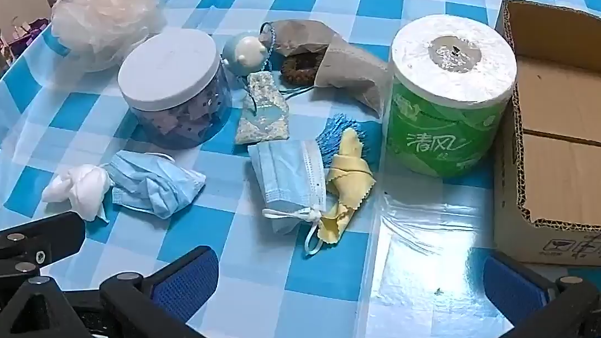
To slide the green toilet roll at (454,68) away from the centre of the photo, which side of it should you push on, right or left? left
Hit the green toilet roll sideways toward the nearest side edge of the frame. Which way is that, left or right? right
